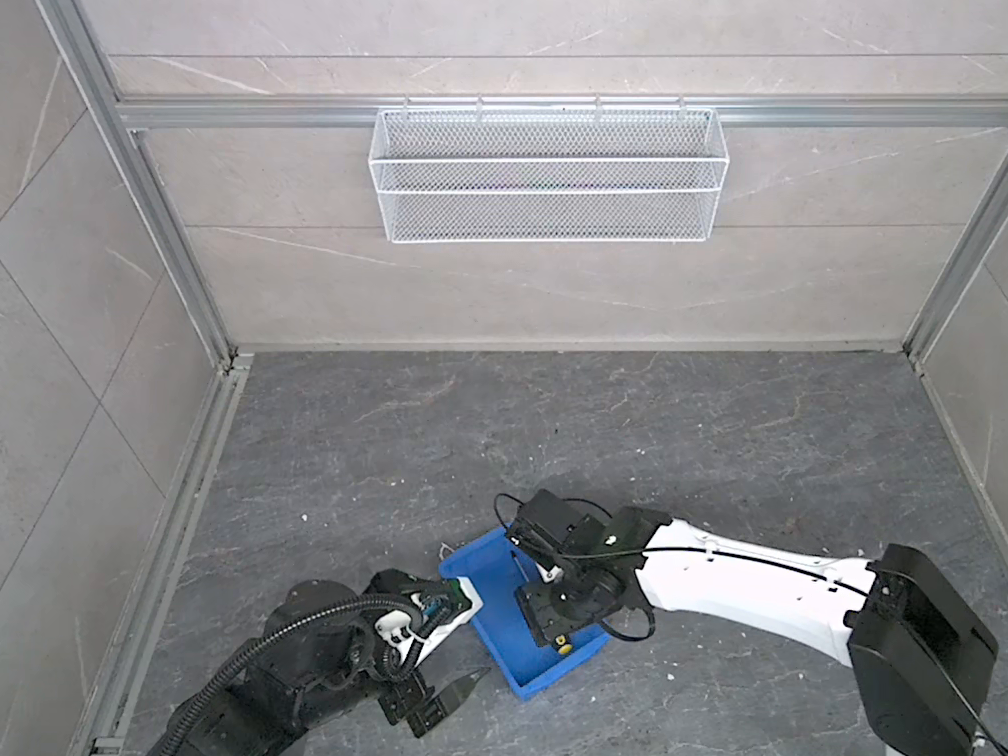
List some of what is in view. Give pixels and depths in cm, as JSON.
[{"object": "white wire mesh basket", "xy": [643, 184], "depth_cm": 95.9}]
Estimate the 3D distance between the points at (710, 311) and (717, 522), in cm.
37.6
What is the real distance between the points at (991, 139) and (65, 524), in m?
1.289
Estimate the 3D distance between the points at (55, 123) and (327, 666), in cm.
72.2
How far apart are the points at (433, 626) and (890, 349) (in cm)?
102.1
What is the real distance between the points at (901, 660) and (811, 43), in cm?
74.9
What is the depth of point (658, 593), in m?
0.603
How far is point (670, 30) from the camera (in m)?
0.874
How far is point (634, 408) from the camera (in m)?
1.161
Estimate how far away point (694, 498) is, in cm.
104.9
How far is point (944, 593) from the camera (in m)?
0.505
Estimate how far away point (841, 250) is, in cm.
113.0
